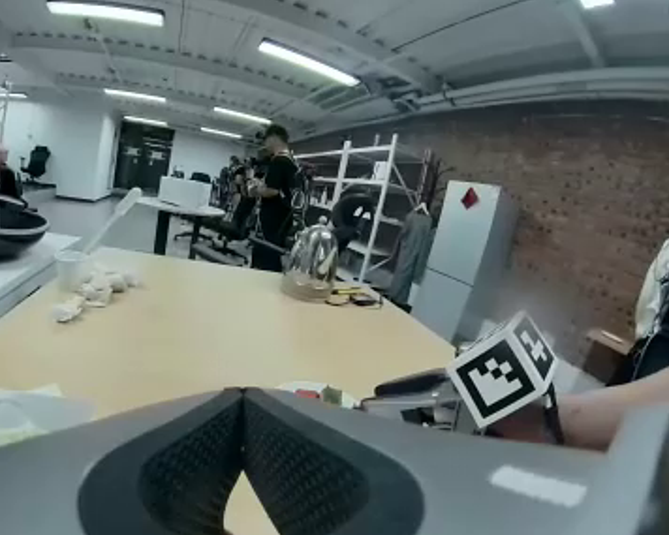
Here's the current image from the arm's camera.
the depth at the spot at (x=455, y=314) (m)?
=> About 2.55 meters
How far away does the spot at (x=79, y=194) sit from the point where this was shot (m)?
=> About 3.63 meters
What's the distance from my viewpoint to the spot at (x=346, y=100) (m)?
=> About 3.83 meters
